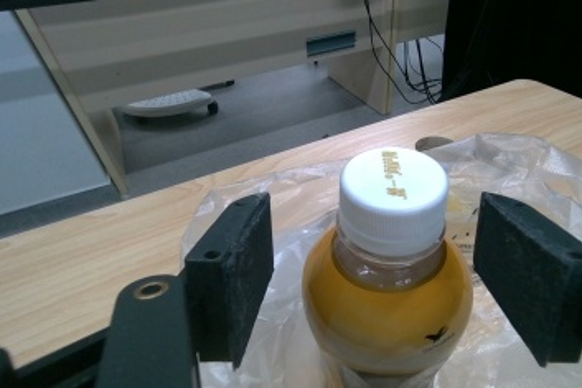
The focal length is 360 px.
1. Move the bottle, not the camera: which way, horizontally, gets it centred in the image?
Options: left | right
left
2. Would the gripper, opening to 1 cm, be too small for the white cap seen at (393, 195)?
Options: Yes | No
Yes
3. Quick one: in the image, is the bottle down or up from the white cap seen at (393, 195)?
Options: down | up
down
